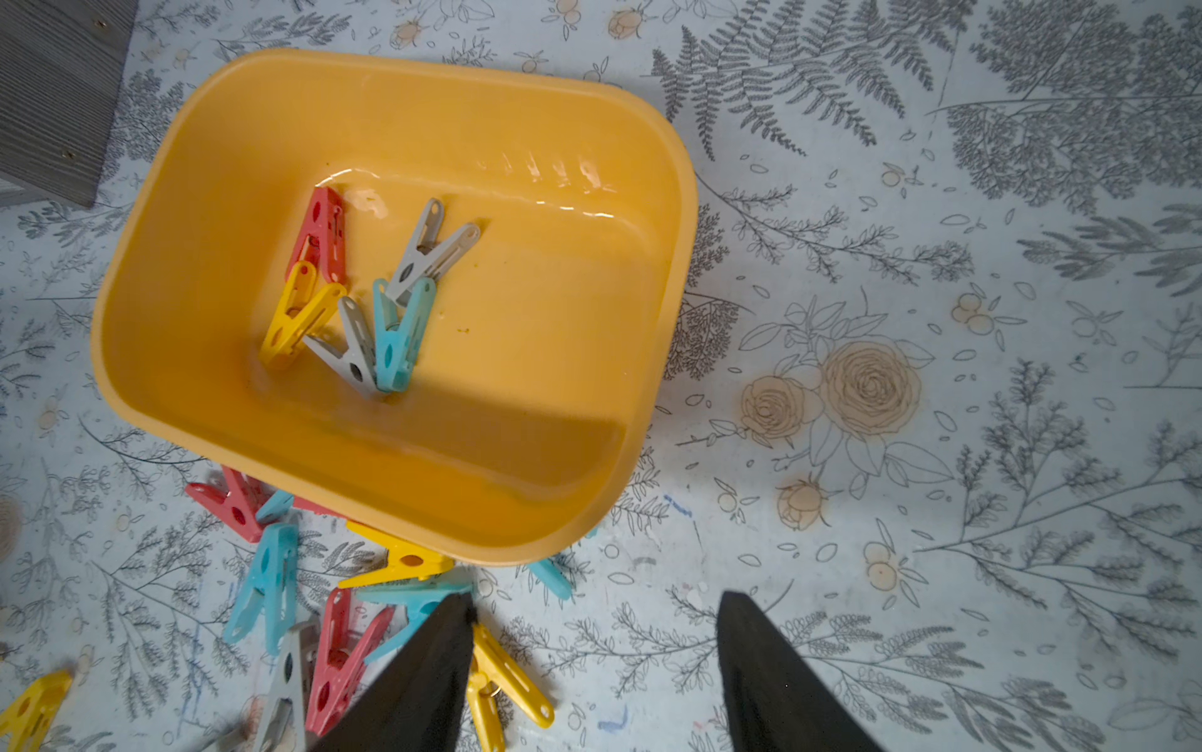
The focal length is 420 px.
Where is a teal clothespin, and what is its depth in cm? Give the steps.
Position in the image: (269, 586)
Edge pixels: (246, 578), (295, 595)
Size in the image = sqrt((295 - 246)**2 + (595 - 578)**2) = 52 px
Physical size ~ 2.4 cm
Depth = focal length * physical size / size in the image = 420 * 2.4 / 52 = 19.4 cm
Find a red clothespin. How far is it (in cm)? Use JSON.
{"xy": [319, 249], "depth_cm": 23.6}
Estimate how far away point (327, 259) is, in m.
0.228
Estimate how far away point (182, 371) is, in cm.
20.3
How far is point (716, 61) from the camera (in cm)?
22.3
